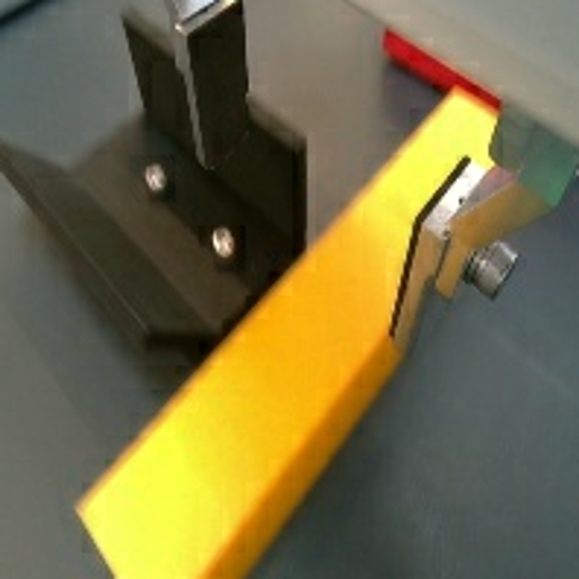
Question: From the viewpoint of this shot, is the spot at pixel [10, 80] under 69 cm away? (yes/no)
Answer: yes

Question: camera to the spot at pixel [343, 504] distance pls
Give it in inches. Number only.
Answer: 6.5

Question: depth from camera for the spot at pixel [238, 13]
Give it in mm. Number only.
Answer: 146

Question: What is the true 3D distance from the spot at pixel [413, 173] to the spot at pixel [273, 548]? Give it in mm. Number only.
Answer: 122

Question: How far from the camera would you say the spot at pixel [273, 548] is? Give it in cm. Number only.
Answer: 15.8

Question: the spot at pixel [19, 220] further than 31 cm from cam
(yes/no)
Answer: no

